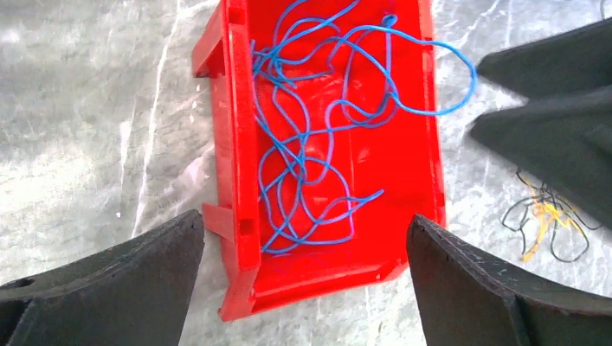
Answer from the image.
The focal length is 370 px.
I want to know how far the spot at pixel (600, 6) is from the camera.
Roughly 17.7 in from the viewpoint.

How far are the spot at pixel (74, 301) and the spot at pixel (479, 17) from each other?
Close to 15.1 in.

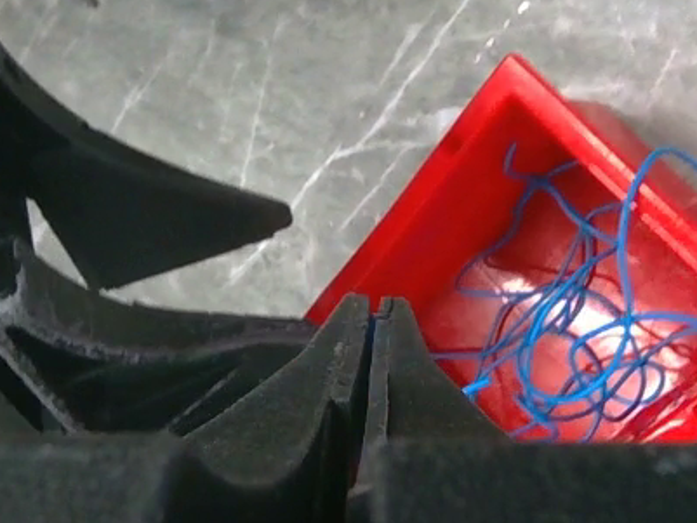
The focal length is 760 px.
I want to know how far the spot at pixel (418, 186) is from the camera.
Roughly 10.0 in from the viewpoint.

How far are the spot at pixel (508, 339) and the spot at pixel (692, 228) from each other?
Close to 5.1 in.

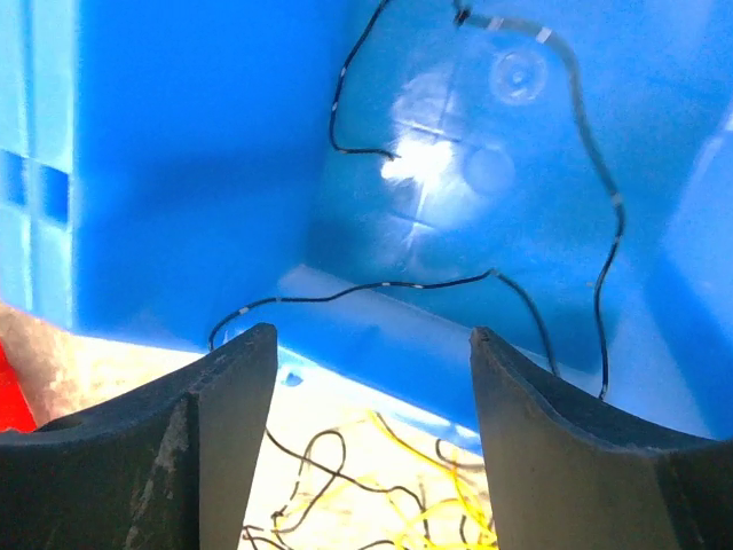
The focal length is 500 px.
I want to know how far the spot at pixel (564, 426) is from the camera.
Roughly 2.8 in from the viewpoint.

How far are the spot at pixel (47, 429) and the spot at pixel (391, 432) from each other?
Close to 6.8 in.

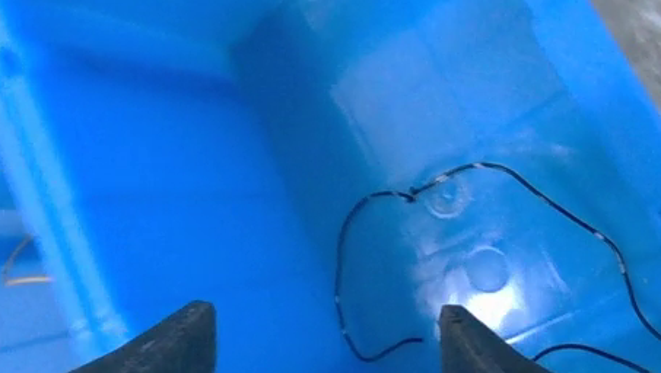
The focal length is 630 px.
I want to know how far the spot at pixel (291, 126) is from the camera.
Roughly 11.0 in from the viewpoint.

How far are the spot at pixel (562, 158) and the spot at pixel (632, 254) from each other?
Close to 1.6 in.

